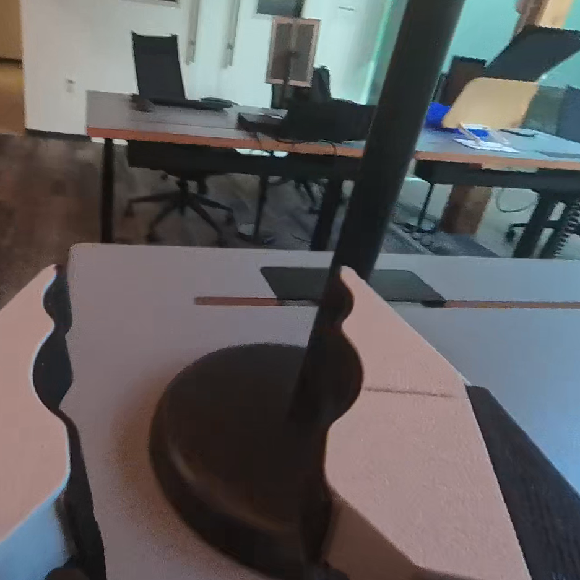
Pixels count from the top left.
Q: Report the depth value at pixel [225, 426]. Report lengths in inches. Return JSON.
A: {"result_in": 15.4}
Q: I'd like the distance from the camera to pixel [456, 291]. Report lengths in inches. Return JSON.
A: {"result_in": 31.9}
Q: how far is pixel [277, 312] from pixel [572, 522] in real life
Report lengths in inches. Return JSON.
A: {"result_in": 22.3}
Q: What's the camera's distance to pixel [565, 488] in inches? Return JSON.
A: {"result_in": 3.1}
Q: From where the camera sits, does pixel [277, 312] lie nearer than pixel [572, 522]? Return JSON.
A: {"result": false}
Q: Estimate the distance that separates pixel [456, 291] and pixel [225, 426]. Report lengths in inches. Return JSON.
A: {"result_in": 20.5}
